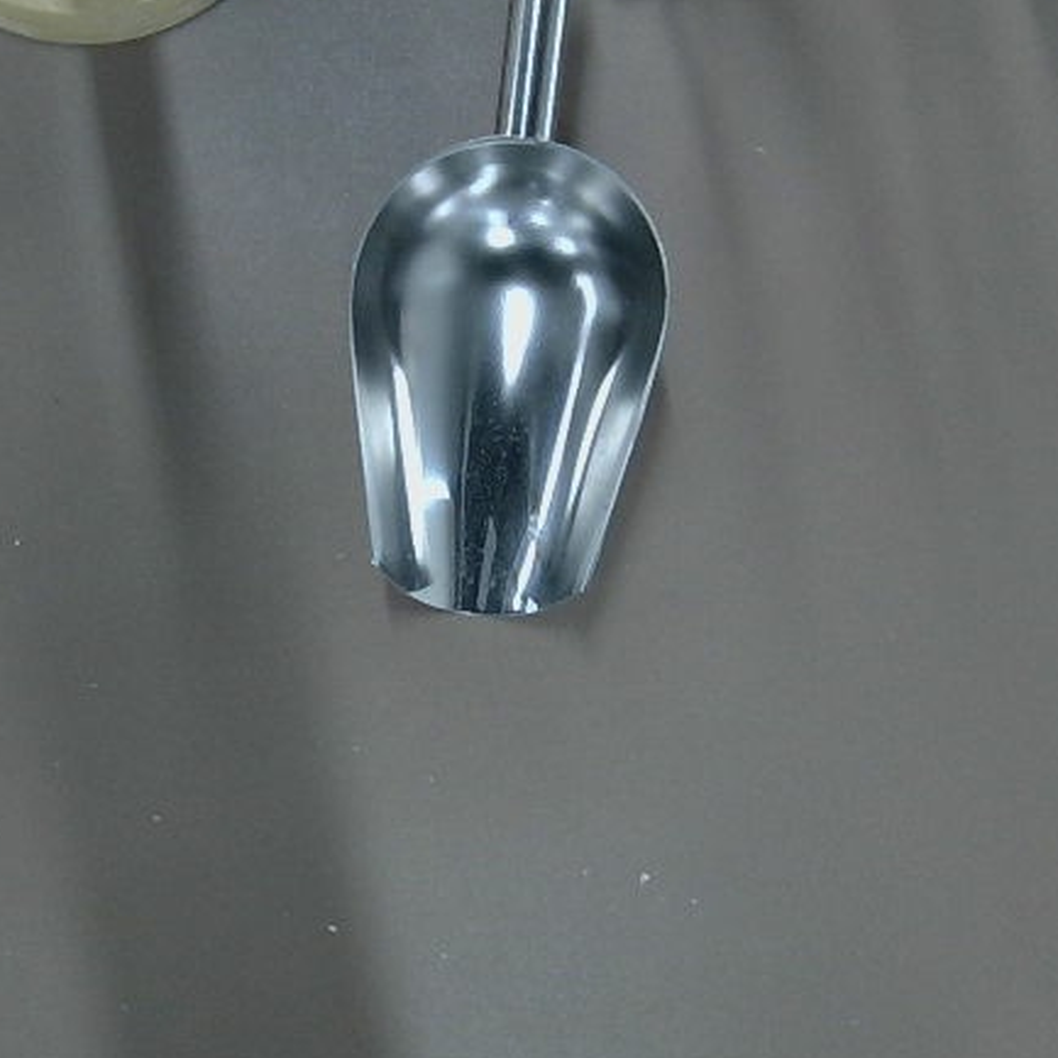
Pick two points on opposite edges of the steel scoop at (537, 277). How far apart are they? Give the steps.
Real span ≈ 9.6 cm
Edges: (353, 277), (665, 277)
Span in the image = 665 - 353 = 312 px
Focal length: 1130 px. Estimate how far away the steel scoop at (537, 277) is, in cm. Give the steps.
Distance = focal length · real span / span in the image = 1130 · 9.6 / 312 = 34.8 cm
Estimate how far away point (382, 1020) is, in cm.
36.8
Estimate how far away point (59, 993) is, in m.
0.372
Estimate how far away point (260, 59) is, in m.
0.395
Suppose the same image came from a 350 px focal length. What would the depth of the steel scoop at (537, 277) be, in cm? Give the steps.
Distance = focal length · real span / span in the image = 350 · 9.6 / 312 = 10.8 cm
